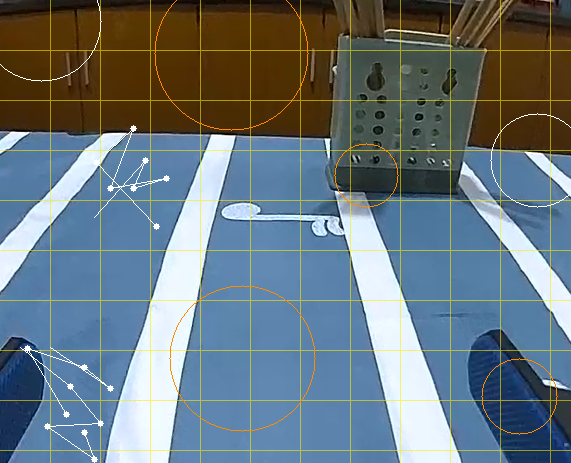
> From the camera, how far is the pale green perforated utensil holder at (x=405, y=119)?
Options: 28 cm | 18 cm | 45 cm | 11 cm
45 cm
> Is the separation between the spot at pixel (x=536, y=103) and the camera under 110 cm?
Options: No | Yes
No
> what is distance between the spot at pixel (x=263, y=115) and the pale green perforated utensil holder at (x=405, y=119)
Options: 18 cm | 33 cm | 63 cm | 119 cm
119 cm
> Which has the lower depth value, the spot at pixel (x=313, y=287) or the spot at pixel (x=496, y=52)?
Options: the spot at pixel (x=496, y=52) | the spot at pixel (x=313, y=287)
the spot at pixel (x=313, y=287)
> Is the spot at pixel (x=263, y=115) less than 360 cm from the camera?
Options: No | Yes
Yes
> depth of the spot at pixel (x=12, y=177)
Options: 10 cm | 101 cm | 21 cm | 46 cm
46 cm
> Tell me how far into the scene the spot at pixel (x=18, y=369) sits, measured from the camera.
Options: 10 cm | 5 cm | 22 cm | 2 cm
10 cm
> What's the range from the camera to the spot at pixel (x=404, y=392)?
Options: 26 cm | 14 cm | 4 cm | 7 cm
26 cm
